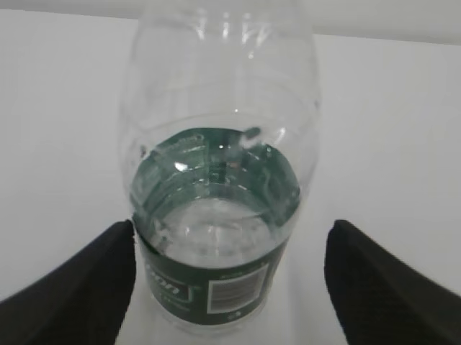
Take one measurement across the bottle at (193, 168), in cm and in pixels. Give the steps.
Real size ≈ 12.9 cm
Edges: (122, 168), (314, 168)
Apparent size = 314 − 122 = 192 px
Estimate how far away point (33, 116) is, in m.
0.262
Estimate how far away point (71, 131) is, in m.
0.254
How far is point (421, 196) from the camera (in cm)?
22.9
